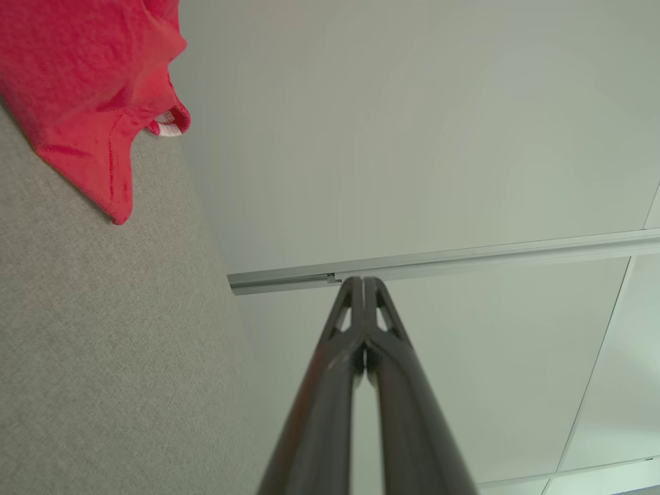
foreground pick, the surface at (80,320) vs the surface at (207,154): The surface at (80,320).
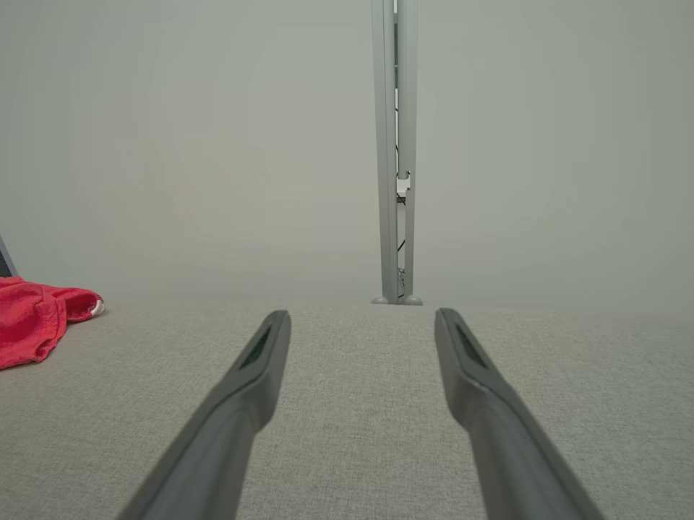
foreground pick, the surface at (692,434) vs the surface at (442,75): The surface at (692,434).
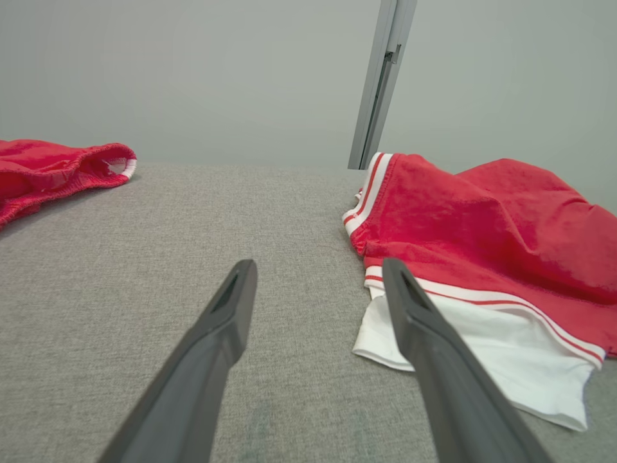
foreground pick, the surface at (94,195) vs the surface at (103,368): The surface at (103,368).
